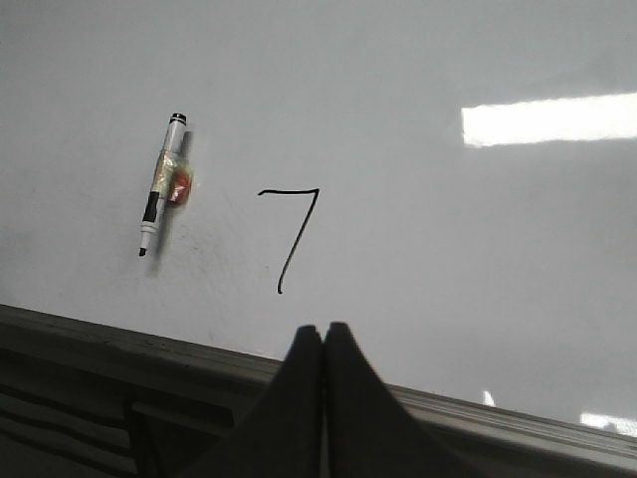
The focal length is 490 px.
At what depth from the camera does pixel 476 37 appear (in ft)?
1.23

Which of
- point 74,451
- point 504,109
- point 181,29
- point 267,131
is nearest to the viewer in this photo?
point 504,109

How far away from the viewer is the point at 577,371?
0.28 meters

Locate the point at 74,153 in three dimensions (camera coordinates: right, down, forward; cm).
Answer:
(-27.4, -8.2, 54.1)

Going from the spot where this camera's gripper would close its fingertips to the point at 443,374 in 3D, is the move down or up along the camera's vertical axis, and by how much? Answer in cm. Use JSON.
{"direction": "down", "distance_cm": 6.1}

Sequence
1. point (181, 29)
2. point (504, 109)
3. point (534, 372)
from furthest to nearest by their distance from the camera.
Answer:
point (181, 29) > point (504, 109) > point (534, 372)

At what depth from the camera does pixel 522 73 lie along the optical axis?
1.157 ft

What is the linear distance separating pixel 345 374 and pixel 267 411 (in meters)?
0.02

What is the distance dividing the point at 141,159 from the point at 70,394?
0.30 m

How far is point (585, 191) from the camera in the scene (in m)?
0.31

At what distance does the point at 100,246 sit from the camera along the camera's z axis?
1.574 ft

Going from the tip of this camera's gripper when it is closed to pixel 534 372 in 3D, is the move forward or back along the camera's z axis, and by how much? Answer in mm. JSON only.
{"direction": "forward", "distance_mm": 174}

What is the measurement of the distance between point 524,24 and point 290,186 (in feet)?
0.70

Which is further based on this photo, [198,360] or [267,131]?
[267,131]

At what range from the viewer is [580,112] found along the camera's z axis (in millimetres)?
328

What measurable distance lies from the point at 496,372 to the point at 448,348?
31 mm

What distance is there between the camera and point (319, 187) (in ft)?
1.29

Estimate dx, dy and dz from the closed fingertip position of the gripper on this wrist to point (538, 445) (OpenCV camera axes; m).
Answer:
(0.121, 0.090, 0.159)

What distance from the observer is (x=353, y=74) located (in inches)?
16.28

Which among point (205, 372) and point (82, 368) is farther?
point (82, 368)

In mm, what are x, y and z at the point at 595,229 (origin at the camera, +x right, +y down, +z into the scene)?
(168, 1, 302)

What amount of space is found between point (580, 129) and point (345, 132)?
6.66 inches

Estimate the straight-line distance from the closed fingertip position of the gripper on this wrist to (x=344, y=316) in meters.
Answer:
0.24

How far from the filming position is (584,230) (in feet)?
1.00

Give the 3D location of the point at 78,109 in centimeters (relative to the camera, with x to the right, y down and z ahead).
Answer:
(-27.9, -13.6, 56.1)

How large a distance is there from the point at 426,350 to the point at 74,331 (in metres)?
0.33

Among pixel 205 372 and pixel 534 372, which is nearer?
pixel 534 372
